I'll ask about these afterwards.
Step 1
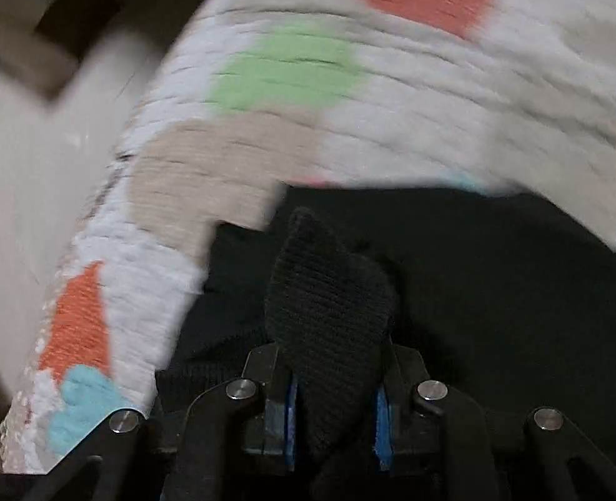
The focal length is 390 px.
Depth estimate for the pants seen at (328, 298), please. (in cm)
11.3
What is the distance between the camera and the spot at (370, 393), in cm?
9.2
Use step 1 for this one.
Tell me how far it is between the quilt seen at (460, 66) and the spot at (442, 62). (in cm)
1.1
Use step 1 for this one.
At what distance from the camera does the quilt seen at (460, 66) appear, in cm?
19.4
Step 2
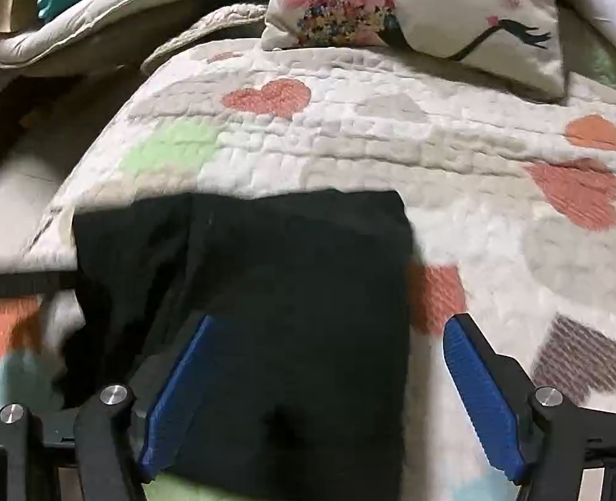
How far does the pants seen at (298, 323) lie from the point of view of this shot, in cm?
17.7
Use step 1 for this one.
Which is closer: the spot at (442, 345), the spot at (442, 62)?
spot at (442, 345)
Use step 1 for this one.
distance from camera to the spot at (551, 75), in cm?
17.3
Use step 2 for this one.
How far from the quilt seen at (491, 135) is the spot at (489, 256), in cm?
12.4
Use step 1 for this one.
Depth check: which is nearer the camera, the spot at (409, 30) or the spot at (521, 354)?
spot at (521, 354)
